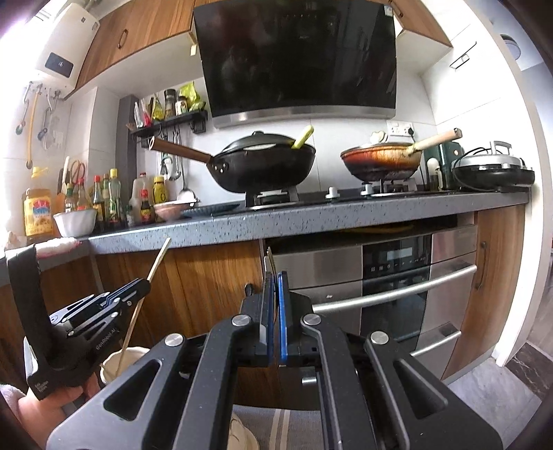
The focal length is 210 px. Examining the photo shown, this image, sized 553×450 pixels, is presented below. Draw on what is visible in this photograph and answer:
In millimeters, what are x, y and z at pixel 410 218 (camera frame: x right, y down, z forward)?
(275, -17, 368)

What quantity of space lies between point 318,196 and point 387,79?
0.694m

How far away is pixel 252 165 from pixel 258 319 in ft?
1.680

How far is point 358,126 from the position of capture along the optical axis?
920 millimetres

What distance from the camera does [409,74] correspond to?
0.844m

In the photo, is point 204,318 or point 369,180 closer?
point 204,318

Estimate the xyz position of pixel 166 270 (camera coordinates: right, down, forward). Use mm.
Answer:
(-239, 95, 422)

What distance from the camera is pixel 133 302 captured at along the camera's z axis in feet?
0.559

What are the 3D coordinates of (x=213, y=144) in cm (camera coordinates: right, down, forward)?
(-29.4, -39.7, 94.4)

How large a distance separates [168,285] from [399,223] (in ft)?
1.865

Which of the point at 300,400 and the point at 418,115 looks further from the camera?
the point at 418,115

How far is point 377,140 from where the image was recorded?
0.674 metres

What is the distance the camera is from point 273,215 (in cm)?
37.4

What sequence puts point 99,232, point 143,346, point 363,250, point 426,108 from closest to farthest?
point 363,250
point 143,346
point 99,232
point 426,108

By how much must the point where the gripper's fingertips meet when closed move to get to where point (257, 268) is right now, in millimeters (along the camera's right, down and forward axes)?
(-34, 46, 286)

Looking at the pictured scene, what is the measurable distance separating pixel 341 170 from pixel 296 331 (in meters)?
0.986

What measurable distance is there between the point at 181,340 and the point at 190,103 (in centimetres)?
103.2

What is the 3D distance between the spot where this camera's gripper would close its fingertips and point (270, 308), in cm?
4.1

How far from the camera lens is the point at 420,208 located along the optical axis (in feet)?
1.200

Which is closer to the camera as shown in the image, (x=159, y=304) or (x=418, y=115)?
(x=159, y=304)

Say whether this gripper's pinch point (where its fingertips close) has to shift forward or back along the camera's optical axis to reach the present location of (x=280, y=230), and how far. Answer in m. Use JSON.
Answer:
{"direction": "forward", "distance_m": 0.247}

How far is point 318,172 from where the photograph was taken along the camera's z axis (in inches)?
37.84

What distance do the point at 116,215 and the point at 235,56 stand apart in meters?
0.806

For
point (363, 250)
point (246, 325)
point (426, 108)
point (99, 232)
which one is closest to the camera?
point (246, 325)

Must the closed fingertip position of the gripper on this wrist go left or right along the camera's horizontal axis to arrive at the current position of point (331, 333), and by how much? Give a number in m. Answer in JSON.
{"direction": "right", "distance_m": 0.020}

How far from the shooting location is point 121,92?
76.7 centimetres

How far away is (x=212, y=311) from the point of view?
0.430 meters
